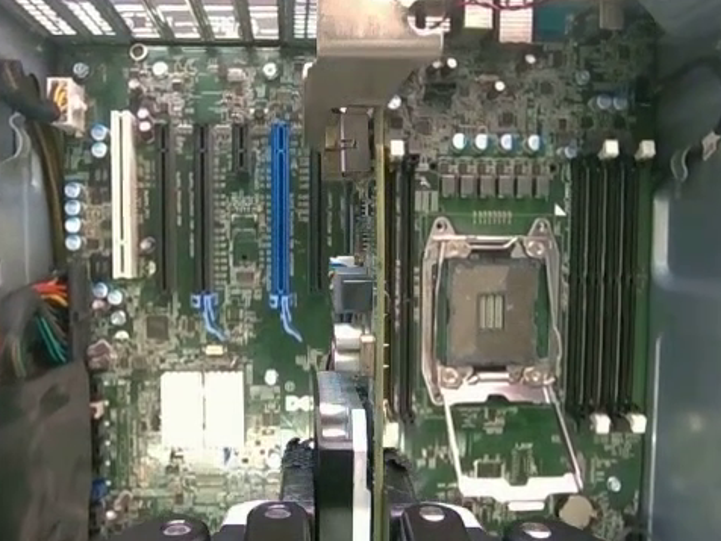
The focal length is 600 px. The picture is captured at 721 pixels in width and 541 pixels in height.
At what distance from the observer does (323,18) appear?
11.5cm

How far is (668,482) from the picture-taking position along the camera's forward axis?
32.9 cm

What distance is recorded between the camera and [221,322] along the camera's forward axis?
31.9 cm

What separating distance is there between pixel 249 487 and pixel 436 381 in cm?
11.9

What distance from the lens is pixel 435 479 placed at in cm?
33.5

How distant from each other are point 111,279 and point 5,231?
0.204 ft

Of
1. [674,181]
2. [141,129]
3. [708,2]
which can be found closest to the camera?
[708,2]

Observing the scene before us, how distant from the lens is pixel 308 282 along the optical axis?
0.322 meters

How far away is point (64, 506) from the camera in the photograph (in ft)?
0.843

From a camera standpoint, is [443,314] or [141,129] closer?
[141,129]

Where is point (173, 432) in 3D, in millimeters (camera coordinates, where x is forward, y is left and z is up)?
(312, 101, -87)

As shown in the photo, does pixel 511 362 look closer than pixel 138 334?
No

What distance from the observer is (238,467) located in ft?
1.058

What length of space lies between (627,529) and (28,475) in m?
0.316

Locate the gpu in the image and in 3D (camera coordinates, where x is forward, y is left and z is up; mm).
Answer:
[344, 446], at (127, 4, -38)

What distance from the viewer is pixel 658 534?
1.105ft

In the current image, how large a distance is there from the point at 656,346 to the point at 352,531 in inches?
10.62

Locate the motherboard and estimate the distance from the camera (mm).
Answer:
(226,367), 319 mm

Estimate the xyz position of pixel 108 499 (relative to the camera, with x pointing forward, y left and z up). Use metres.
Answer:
(0.316, 0.139, -0.127)
